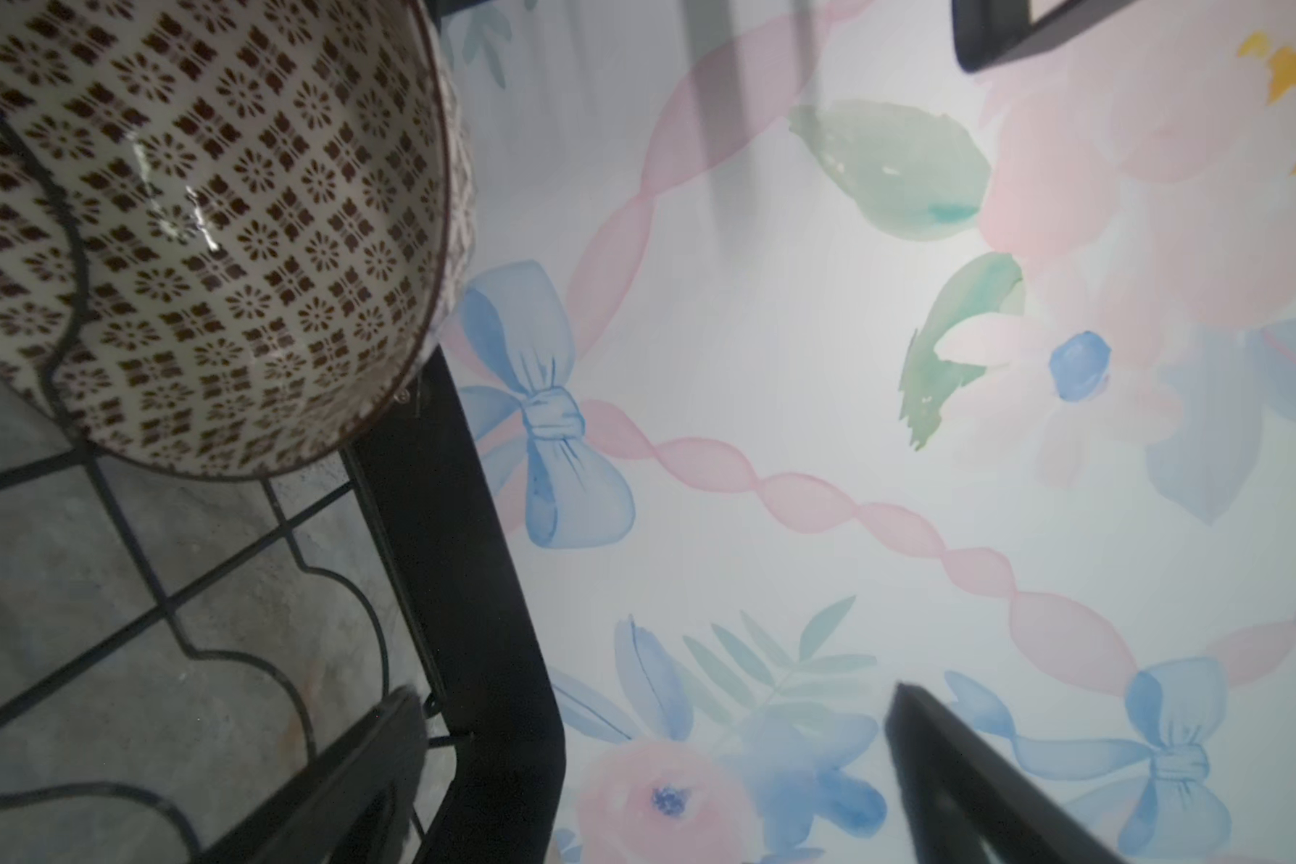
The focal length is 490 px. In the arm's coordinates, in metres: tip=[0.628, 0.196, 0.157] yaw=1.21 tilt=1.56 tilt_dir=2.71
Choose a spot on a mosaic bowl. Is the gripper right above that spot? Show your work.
Mosaic bowl: at (243, 137)
Where the gripper would land: (130, 794)
Gap right in the image ≈ -0.112 m (as if seen from straight overhead; perspective puts the point's pixel right of the landing spot)
Gap up in the image ≈ 0.096 m
Image right, in the arm's axes = (cos(yaw), sin(yaw)) = (cos(1.21), sin(1.21)) = (0.353, 0.936)
Image up, in the arm's axes = (-sin(yaw), cos(yaw)) = (-0.936, 0.353)
Move = gap right × image right + gap up × image up = -0.112 × (0.353, 0.936) + 0.096 × (-0.936, 0.353) = (-0.129, -0.071) m
Goal = tip + move = (0.628, 0.196) + (-0.129, -0.071) = (0.499, 0.125) m
Length of the move = √((-0.129)² + (-0.071)²) = 0.147 m
Lined up (within 0.02 m)? 0.147 ≥ 0.02, so no
